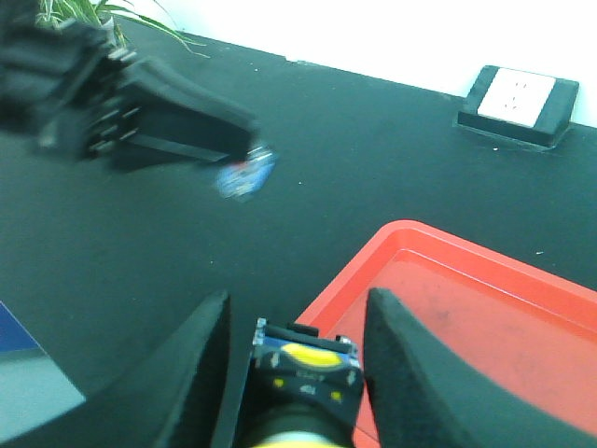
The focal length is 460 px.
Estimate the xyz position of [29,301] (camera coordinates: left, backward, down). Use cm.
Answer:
(34.1, -58.7, 11.8)

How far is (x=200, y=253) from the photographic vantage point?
615 millimetres

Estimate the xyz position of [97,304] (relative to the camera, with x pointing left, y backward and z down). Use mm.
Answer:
(248, -569, 118)

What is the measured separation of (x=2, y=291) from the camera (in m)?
0.607

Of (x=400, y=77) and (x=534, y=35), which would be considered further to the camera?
(x=400, y=77)

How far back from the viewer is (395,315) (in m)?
0.102

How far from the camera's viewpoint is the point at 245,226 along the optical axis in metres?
0.646

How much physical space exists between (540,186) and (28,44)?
0.627 meters

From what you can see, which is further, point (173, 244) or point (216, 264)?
point (173, 244)

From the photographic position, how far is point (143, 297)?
569 mm

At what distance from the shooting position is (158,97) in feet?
0.728

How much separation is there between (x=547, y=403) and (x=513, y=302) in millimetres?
111

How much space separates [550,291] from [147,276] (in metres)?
0.466

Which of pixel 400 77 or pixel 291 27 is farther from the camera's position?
pixel 291 27

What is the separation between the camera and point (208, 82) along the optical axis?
1.026m

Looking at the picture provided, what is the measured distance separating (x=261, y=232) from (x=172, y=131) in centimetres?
40.8

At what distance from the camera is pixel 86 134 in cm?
21.6

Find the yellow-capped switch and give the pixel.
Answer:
(303, 365)
